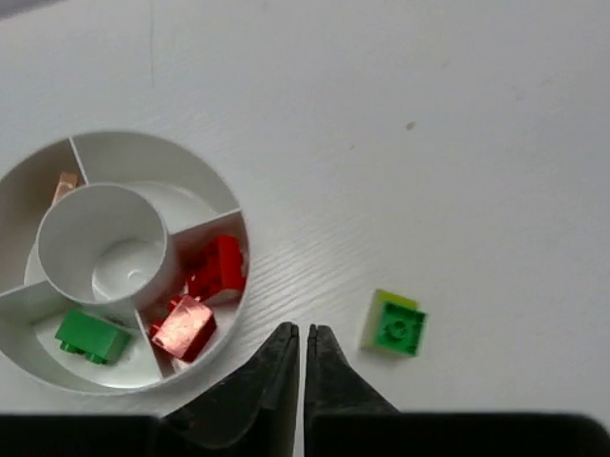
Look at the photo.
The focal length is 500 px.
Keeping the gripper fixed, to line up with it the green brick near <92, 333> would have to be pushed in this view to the right.
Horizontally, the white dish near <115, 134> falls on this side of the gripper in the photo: left
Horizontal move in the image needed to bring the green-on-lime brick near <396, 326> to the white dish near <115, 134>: left.
